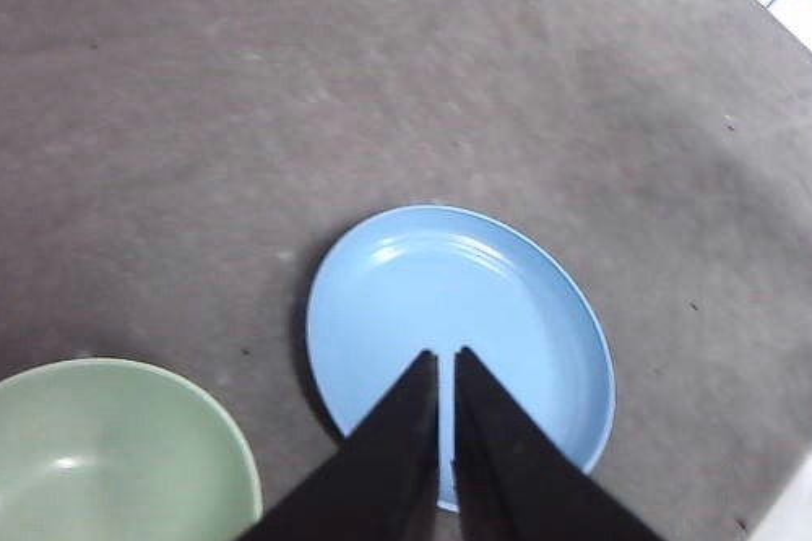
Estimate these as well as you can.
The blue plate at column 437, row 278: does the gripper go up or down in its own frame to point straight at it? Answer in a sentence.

In the gripper's frame, pointing straight at the blue plate at column 437, row 278 requires the gripper to move down.

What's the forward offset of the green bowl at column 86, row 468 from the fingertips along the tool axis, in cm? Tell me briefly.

Estimated 17.9 centimetres.

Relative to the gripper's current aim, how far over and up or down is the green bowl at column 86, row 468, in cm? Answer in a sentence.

You'd go 17.2 centimetres to the left and 17.4 centimetres down.

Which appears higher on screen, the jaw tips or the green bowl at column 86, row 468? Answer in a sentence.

The jaw tips are higher in the image.

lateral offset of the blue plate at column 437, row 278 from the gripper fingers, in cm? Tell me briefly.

Around 0.8 centimetres to the left.

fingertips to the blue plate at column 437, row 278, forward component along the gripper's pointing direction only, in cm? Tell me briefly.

33.3 centimetres.

